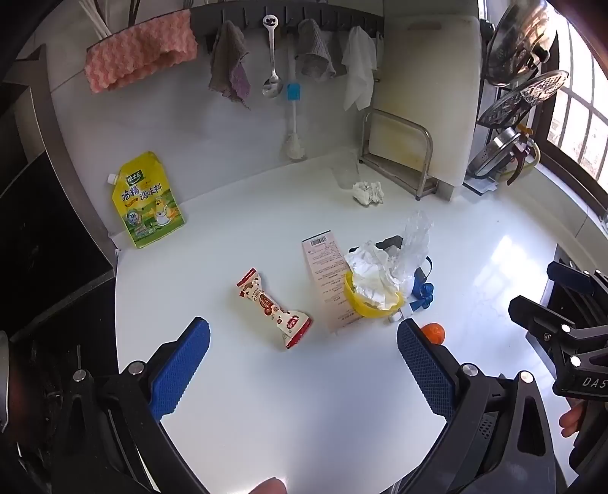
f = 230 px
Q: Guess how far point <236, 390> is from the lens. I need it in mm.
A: 239
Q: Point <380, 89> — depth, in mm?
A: 444
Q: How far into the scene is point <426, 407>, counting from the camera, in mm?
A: 208
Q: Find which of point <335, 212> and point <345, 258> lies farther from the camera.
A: point <335, 212>
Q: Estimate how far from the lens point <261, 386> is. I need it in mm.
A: 244
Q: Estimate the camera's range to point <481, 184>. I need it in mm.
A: 452
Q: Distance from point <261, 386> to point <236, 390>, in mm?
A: 31
